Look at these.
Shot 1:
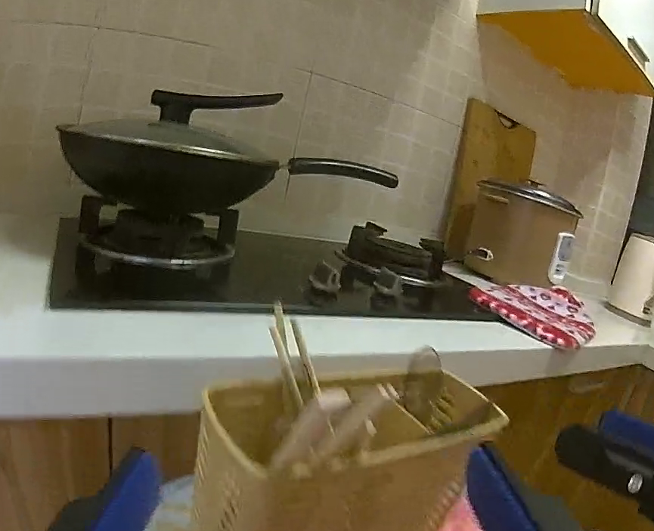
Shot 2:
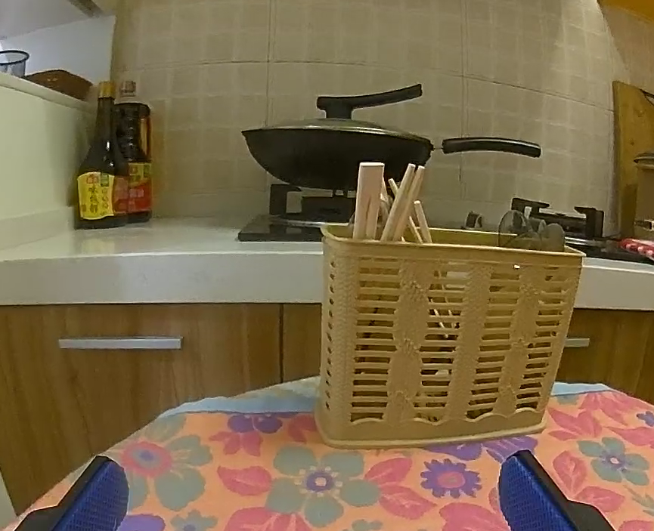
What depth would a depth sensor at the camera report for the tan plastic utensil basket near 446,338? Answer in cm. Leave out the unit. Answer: 29.8
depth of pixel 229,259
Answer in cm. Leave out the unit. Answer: 44.5
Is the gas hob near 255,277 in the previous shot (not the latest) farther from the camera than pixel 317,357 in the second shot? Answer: Yep.
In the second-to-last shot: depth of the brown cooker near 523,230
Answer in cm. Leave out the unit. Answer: 98.9
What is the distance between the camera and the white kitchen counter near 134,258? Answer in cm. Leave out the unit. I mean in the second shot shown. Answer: 43.6
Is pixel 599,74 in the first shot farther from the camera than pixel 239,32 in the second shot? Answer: Yep.
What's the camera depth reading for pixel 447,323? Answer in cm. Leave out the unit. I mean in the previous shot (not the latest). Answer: 58.6
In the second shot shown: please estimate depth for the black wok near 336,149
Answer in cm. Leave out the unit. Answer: 64.9
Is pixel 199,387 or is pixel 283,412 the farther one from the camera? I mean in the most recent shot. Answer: pixel 199,387
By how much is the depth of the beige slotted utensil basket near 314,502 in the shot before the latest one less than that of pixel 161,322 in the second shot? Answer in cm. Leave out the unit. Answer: 26.2
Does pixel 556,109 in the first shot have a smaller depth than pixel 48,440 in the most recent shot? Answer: Nope.
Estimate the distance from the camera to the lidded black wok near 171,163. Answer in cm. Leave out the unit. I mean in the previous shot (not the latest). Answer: 48.4
